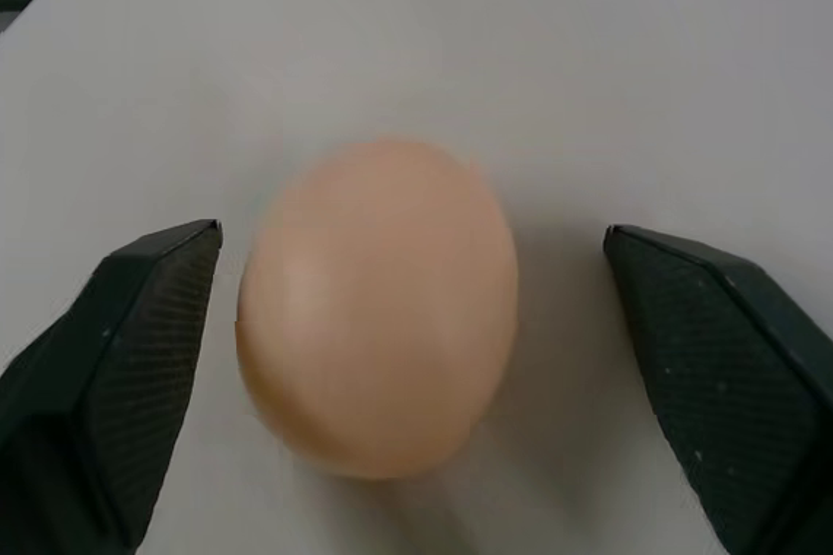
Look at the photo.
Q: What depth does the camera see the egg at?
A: ~7.6 centimeters
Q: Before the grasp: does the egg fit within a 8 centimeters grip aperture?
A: yes
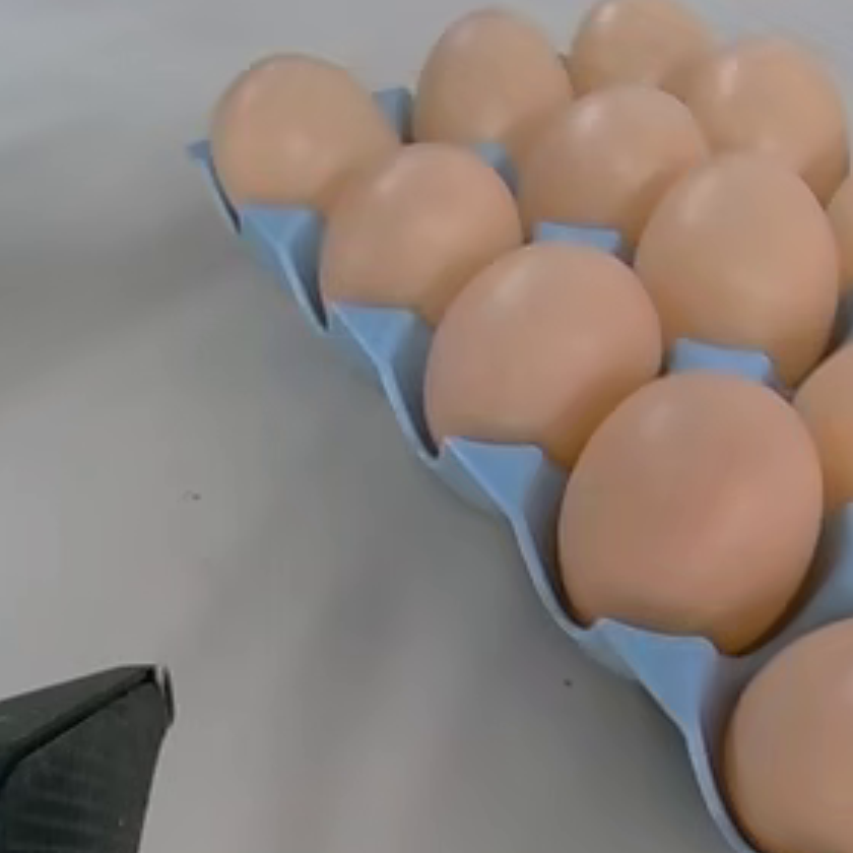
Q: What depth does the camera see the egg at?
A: ~17.7 centimeters
